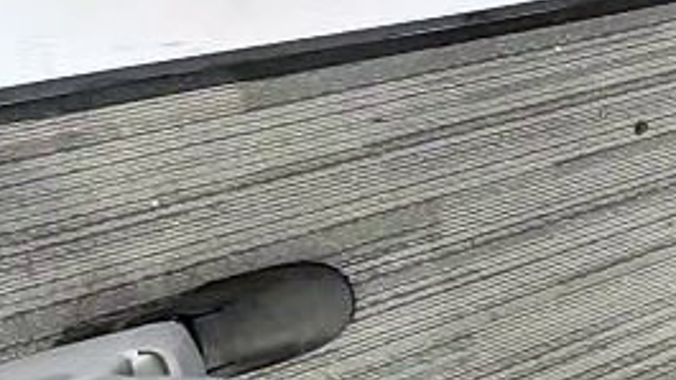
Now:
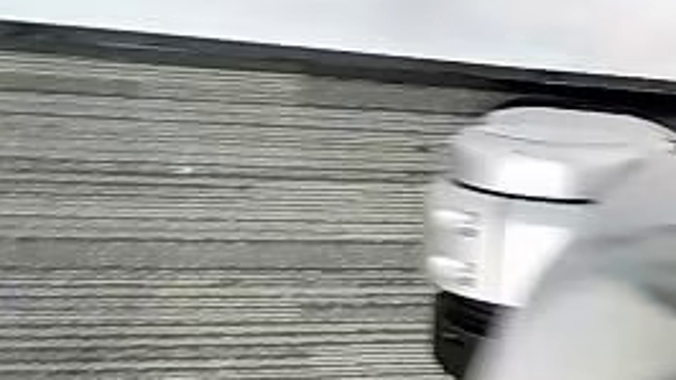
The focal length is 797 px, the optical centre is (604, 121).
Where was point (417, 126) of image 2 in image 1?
[363, 100]
